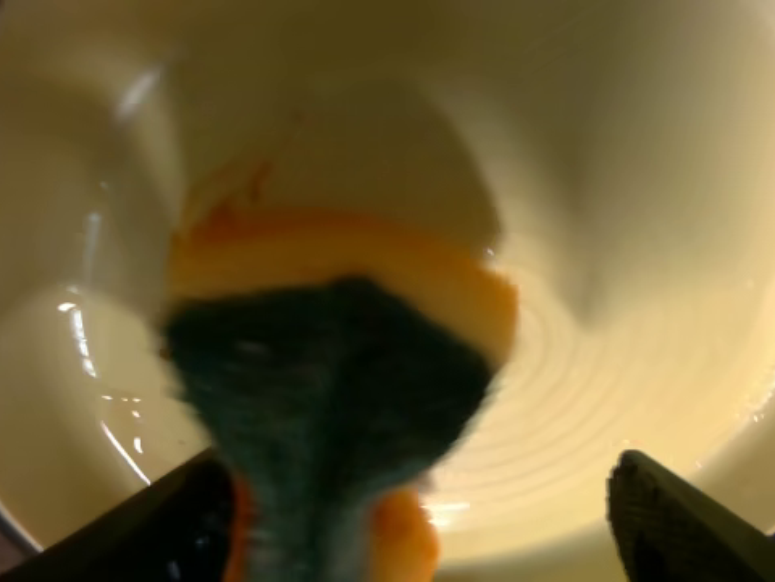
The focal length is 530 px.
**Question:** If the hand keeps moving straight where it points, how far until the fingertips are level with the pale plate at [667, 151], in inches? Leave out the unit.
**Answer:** 1.1

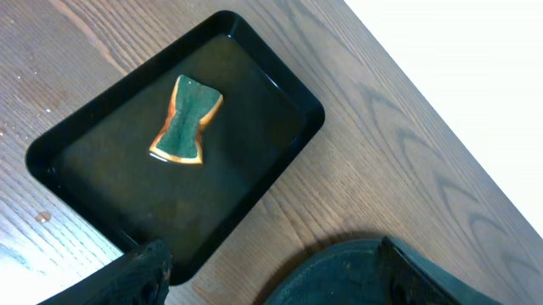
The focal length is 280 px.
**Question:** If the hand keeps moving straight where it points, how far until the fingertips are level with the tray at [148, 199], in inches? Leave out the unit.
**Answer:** 6.7

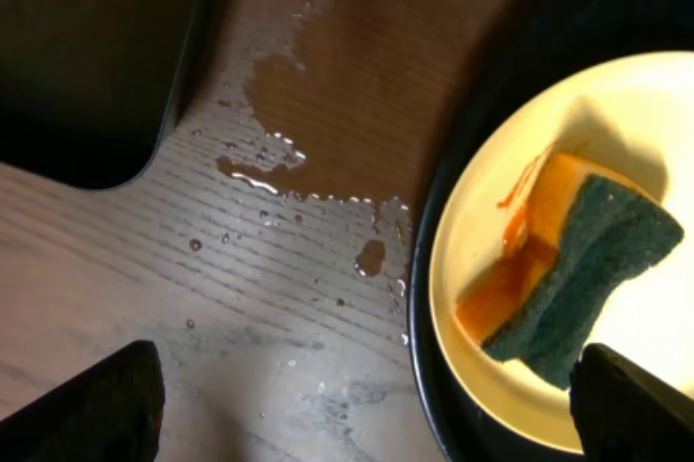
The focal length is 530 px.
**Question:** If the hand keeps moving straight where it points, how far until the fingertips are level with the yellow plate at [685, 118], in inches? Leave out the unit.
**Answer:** 5.6

